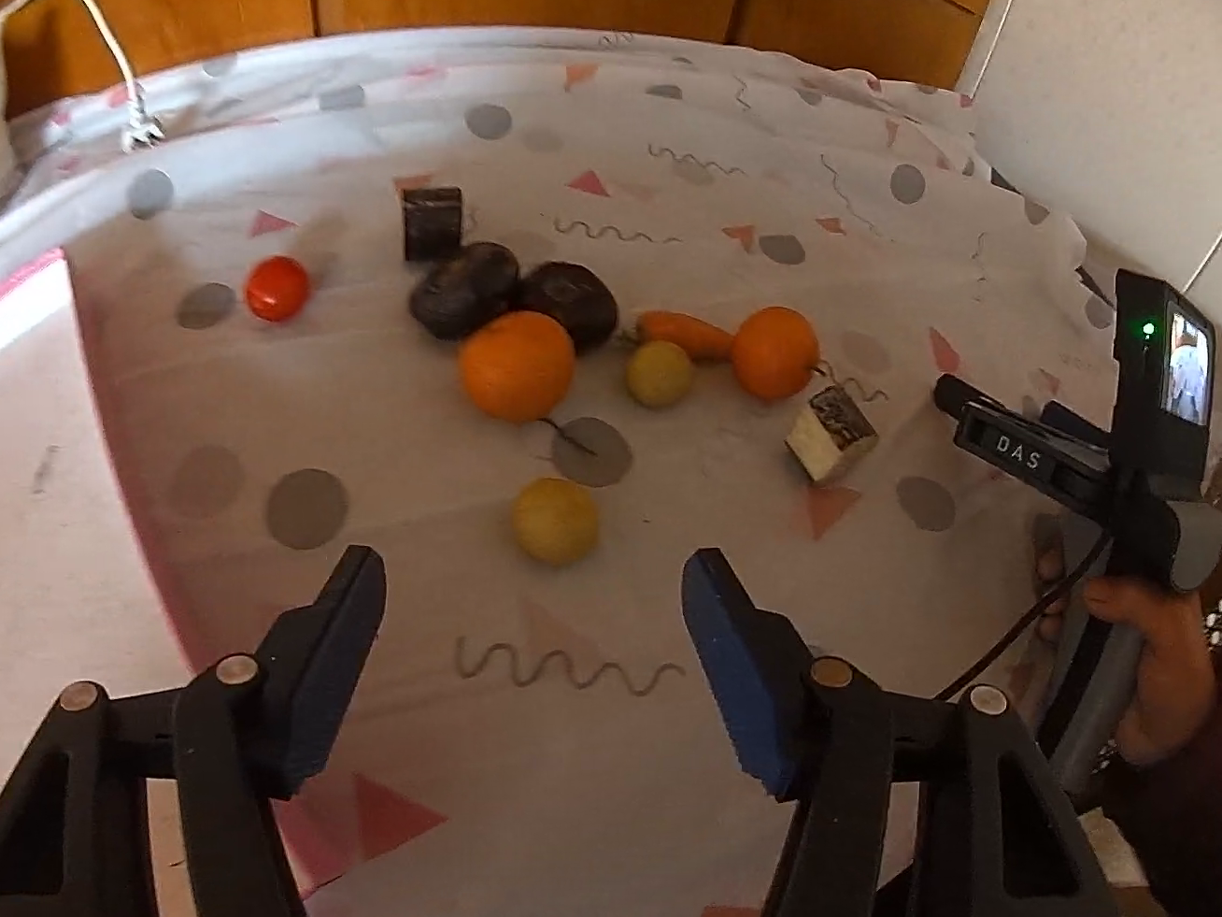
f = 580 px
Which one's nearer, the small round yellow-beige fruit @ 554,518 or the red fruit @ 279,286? small round yellow-beige fruit
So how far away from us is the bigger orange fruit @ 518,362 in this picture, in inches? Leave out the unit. 7.6
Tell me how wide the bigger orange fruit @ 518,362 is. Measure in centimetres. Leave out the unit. 4.0
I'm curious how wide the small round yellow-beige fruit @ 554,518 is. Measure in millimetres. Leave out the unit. 26
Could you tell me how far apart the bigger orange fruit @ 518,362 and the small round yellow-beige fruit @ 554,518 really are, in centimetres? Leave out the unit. 5.5
